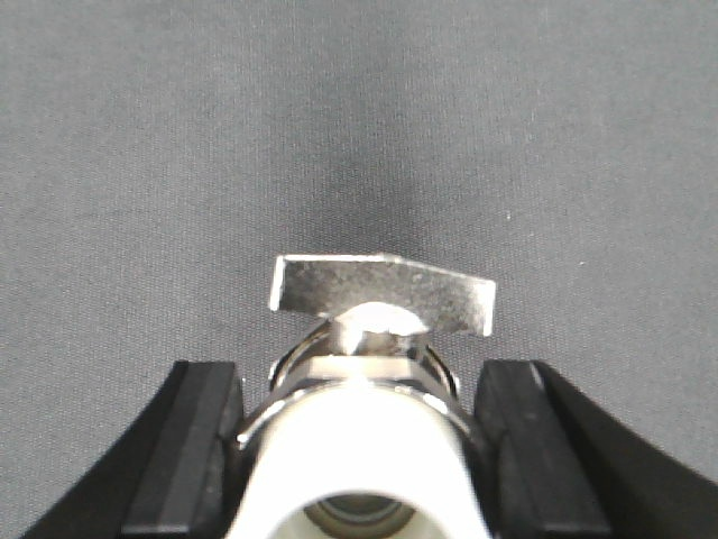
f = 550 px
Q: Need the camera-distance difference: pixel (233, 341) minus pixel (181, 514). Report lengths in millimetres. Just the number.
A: 244
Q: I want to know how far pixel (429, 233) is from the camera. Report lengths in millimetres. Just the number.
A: 330
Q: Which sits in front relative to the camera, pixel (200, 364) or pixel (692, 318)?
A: pixel (200, 364)
